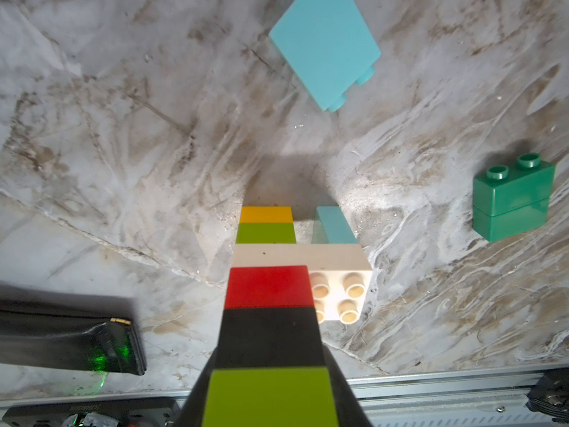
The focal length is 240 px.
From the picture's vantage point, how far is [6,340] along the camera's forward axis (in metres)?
0.170

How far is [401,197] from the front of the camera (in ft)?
0.525

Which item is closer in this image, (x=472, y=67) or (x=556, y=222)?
(x=472, y=67)

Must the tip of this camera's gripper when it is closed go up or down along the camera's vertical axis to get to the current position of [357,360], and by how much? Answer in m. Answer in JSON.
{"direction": "down", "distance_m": 0.086}

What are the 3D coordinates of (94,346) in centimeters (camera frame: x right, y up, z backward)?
(-15.7, -10.3, -18.6)

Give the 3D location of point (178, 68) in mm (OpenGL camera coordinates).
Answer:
(-53, 67, -119)

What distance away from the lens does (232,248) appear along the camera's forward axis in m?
0.171

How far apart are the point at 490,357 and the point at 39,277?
41.6cm

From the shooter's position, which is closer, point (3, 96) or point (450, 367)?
point (3, 96)

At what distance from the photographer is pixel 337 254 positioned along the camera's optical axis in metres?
0.109

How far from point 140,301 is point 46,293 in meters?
0.073

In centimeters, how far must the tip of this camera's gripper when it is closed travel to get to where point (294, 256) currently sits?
3.8

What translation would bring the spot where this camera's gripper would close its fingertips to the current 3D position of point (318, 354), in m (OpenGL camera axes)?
(0.014, 0.017, 0.027)

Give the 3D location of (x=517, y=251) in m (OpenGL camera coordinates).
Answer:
(0.173, -0.027, -0.186)

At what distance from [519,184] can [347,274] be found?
4.71 inches

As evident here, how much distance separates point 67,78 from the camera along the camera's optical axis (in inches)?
4.62

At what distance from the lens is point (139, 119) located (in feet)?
0.421

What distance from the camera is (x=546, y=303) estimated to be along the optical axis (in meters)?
0.215

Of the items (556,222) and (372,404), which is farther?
(372,404)

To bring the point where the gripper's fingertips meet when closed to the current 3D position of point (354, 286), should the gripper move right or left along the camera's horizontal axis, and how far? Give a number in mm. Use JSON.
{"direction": "right", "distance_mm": 34}

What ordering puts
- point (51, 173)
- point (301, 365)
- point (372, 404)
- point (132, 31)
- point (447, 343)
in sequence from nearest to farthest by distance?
point (301, 365) → point (132, 31) → point (51, 173) → point (447, 343) → point (372, 404)

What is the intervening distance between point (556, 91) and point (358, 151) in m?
0.104

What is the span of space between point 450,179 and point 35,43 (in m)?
0.233

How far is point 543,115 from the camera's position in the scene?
0.142m

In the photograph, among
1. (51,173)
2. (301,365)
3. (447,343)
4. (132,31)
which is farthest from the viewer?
(447,343)

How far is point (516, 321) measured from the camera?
0.224 metres

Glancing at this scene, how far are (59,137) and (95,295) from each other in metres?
0.118
